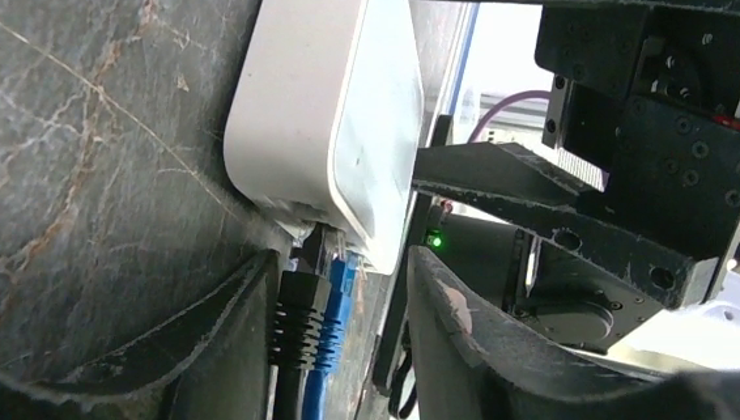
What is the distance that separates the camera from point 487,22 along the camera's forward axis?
0.605 meters

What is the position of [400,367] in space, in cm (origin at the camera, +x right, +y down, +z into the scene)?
(2.0, 10.4, 38.0)

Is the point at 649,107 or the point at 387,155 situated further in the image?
the point at 649,107

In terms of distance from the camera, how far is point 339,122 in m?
0.112

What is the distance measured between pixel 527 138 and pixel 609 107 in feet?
1.666

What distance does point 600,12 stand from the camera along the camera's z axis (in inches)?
8.06

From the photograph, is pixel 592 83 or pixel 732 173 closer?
pixel 732 173

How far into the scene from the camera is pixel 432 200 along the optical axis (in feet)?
1.273

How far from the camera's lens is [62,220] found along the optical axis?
0.076 metres

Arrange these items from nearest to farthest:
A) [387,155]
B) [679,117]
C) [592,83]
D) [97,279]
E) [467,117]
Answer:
[97,279], [387,155], [679,117], [592,83], [467,117]

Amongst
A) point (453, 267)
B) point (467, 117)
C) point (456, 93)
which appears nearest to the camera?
point (453, 267)

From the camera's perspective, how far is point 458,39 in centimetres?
44.5

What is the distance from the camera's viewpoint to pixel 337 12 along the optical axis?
0.115 m

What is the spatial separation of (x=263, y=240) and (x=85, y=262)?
0.065 metres

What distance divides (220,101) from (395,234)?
88 millimetres

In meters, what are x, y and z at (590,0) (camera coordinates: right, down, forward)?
(0.065, -0.062, 0.167)

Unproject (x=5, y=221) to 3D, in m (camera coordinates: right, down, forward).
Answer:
(-0.045, 0.001, 0.067)

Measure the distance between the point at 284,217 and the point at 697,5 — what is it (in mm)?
125

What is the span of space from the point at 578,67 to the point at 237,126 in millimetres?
156

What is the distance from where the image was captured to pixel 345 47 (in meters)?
0.113

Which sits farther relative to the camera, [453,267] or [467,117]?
[467,117]

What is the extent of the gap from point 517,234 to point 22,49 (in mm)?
347

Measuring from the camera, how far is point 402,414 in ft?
1.347
